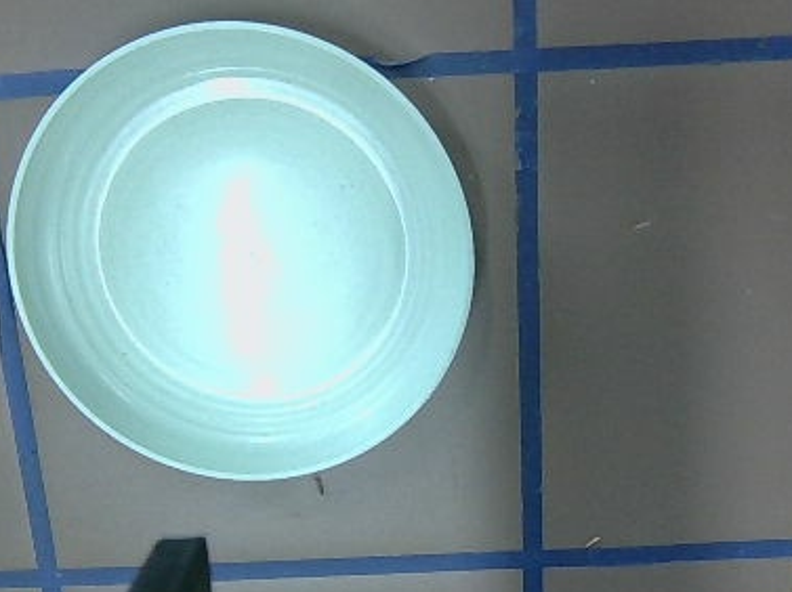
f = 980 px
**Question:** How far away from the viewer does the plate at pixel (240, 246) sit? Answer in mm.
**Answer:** Roughly 432 millimetres.

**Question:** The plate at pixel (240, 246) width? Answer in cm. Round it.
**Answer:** Just about 20 centimetres.

